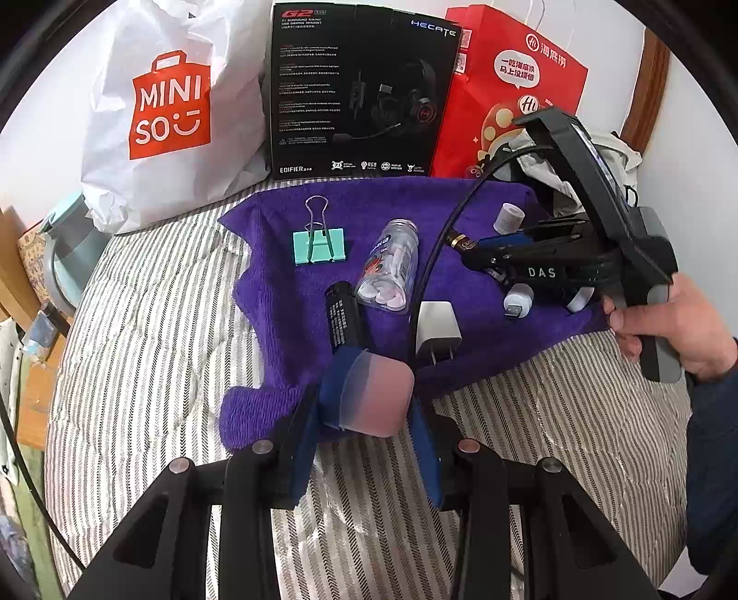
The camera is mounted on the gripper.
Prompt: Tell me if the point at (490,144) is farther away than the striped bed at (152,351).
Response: yep

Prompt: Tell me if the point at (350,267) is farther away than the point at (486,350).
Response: yep

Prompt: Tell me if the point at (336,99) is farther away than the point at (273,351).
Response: yep

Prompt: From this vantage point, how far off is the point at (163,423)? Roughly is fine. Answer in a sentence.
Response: The camera is 14 cm from the point at (163,423).

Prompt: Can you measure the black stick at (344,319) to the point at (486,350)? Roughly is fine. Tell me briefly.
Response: Around 9 cm, point to point.

